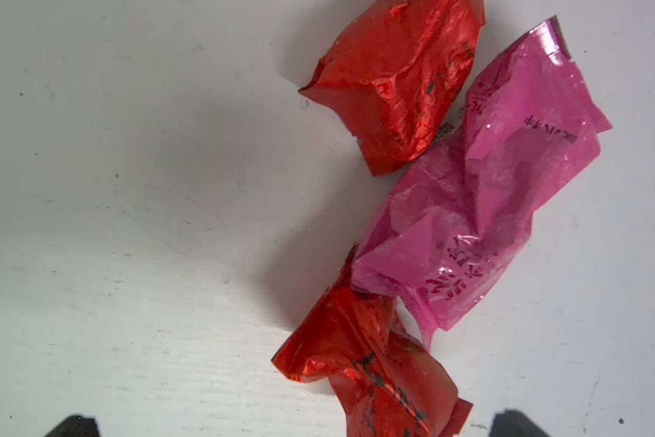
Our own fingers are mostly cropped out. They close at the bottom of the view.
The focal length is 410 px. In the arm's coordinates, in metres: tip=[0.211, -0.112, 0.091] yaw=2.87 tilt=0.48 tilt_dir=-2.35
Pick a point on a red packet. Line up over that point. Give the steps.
Red packet: at (351, 345)
Where the gripper would land: (252, 315)
Gap right in the picture ≈ 0.029 m
Gap up in the picture ≈ -0.001 m
Picture right, in the arm's axes = (cos(yaw), sin(yaw)) = (cos(2.87), sin(2.87)) = (-0.963, 0.268)
Picture up, in the arm's axes = (-sin(yaw), cos(yaw)) = (-0.268, -0.963)
Move = gap right × picture right + gap up × picture up = 0.029 × (-0.963, 0.268) + (-0.001) × (-0.268, -0.963) = (-0.028, 0.009) m
Goal = tip + move = (0.211, -0.112) + (-0.028, 0.009) = (0.183, -0.103) m
Length of the move = √((-0.028)² + 0.009²) = 0.029 m
Lined up to begin with (within 0.02 m)? 0.029 ≥ 0.02, so no
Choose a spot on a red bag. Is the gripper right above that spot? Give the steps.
Red bag: at (396, 66)
Where the gripper would land: (252, 315)
Gap right in the picture ≈ 0.049 m
Gap up in the picture ≈ 0.093 m
Picture right, in the arm's axes = (cos(yaw), sin(yaw)) = (cos(2.87), sin(2.87)) = (-0.963, 0.268)
Picture up, in the arm's axes = (-sin(yaw), cos(yaw)) = (-0.268, -0.963)
Move = gap right × picture right + gap up × picture up = 0.049 × (-0.963, 0.268) + 0.093 × (-0.268, -0.963) = (-0.072, -0.076) m
Goal = tip + move = (0.211, -0.112) + (-0.072, -0.076) = (0.139, -0.188) m
Length of the move = √((-0.072)² + (-0.076)²) = 0.105 m
Lined up (within 0.02 m)? 0.105 ≥ 0.02, so no
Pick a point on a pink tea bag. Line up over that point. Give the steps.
Pink tea bag: at (445, 238)
Where the gripper would land: (252, 315)
Gap right in the picture ≈ 0.064 m
Gap up in the picture ≈ 0.033 m
Picture right, in the arm's axes = (cos(yaw), sin(yaw)) = (cos(2.87), sin(2.87)) = (-0.963, 0.268)
Picture up, in the arm's axes = (-sin(yaw), cos(yaw)) = (-0.268, -0.963)
Move = gap right × picture right + gap up × picture up = 0.064 × (-0.963, 0.268) + 0.033 × (-0.268, -0.963) = (-0.070, -0.015) m
Goal = tip + move = (0.211, -0.112) + (-0.070, -0.015) = (0.141, -0.127) m
Length of the move = √((-0.070)² + (-0.015)²) = 0.072 m
Lined up to begin with (within 0.02 m)? 0.072 ≥ 0.02, so no
